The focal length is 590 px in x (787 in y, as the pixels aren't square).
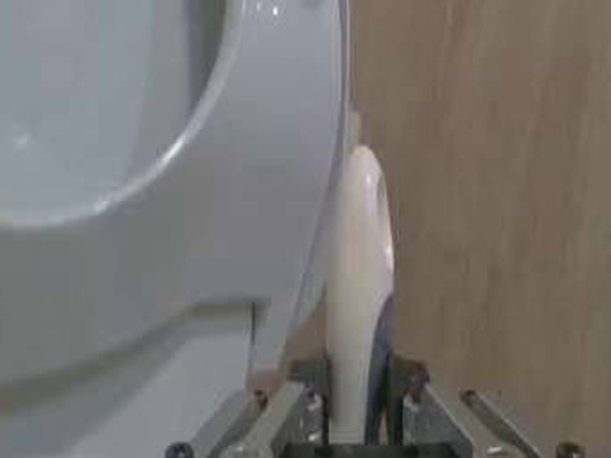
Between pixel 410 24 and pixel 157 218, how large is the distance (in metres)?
0.477

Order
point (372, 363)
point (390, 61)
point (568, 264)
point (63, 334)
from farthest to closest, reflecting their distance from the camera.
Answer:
point (390, 61), point (568, 264), point (63, 334), point (372, 363)

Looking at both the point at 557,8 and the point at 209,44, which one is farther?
the point at 557,8

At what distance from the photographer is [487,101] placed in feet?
2.022

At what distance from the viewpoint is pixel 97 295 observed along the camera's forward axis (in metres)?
0.297

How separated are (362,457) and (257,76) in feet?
0.705

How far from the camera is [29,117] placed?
1.044 ft

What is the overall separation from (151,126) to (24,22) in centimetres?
8.1

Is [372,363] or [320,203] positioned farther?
[320,203]

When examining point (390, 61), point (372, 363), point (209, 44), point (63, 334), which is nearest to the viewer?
point (372, 363)

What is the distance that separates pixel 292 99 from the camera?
0.341 m

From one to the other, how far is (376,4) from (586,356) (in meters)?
0.401

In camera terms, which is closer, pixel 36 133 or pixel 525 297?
pixel 36 133

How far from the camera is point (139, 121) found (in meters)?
0.357

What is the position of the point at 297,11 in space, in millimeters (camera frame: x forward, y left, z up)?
(339, 5, 97)

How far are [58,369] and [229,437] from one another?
191 mm

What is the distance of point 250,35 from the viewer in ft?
1.044

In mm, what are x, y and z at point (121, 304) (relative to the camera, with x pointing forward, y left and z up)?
(309, 96, -29)

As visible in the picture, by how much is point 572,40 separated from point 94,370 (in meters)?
0.488

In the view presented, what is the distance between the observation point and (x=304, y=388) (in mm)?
174

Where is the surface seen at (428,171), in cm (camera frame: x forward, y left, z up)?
(66.5, -14.2, 5.2)

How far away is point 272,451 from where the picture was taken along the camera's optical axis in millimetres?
139

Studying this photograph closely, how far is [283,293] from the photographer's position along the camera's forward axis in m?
0.386
